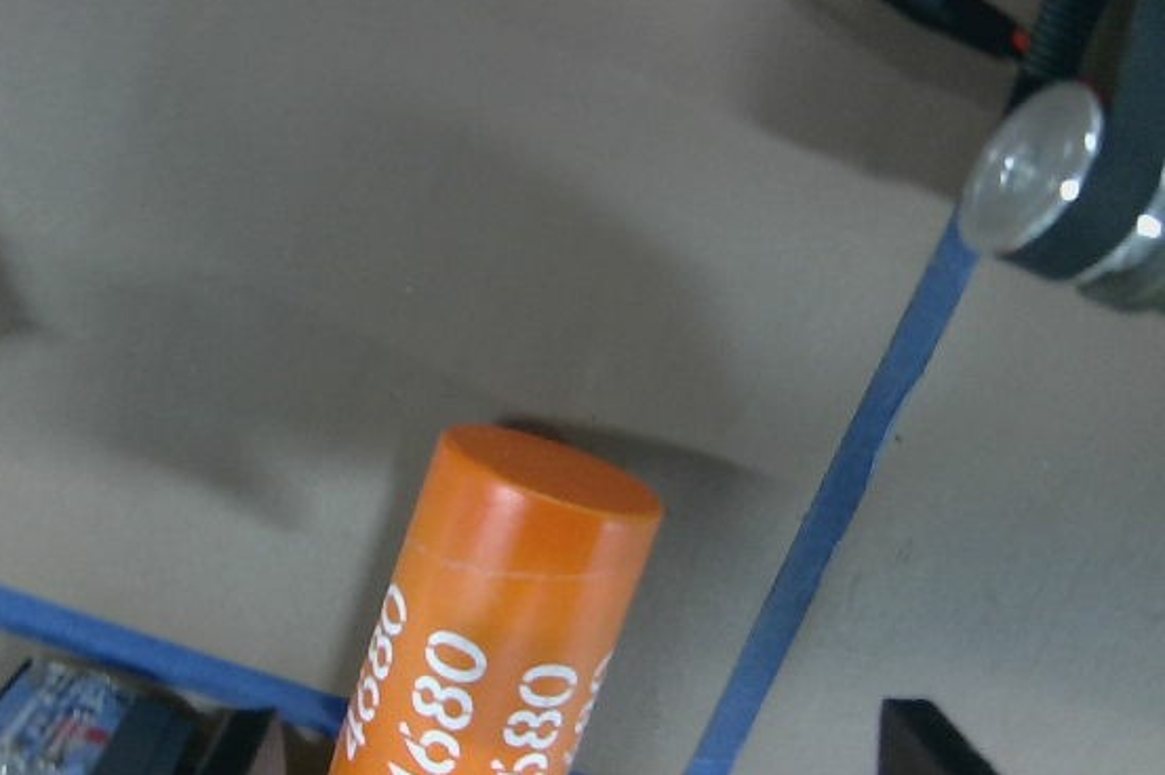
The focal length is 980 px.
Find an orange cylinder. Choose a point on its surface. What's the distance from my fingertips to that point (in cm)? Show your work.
Where the fingertips would meet: at (572, 726), depth: about 16.0 cm
Orange cylinder: at (529, 535), depth: about 17.9 cm
Forward = object depth - fingertip depth = 17.9 - 16.0 = 1.9 cm
Right of the fingertips: about -0.6 cm
Down from the fingertips: about -2.8 cm
Straight-line distance = sqrt(forward^2 + right^2 + down^2) = sqrt(1.9^2 + (-0.6)^2 + (-2.8)^2) = 3.4 cm
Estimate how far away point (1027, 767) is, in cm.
23.6
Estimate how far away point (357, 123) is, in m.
0.199
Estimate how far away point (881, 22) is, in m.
0.199
